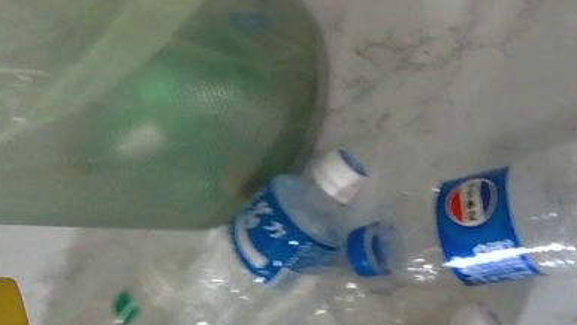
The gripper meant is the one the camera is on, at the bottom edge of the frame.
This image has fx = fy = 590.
**Question:** After going 10 cm forward, am I still short of the blue label seen at (480, 225)? Return a boolean.
**Answer:** true

**Question:** Must the end effector translate rightward to align with the blue label seen at (480, 225)? Return a boolean.
**Answer:** true

